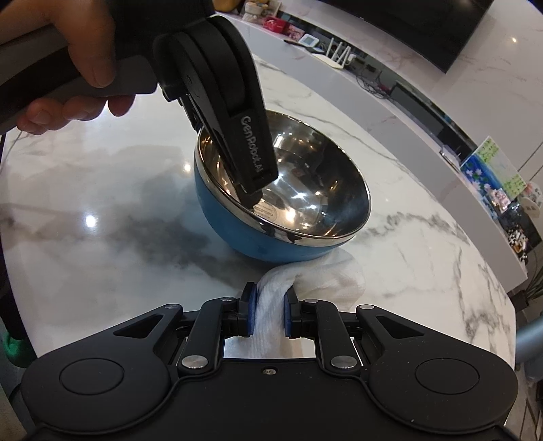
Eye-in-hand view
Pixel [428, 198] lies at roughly 41 centimetres from the camera.
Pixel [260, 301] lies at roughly 12 centimetres from the camera.
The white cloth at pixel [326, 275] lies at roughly 15 centimetres from the camera.
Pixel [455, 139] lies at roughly 121 centimetres from the camera.
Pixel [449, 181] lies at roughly 109 centimetres from the camera.
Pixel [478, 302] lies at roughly 30 centimetres from the camera.
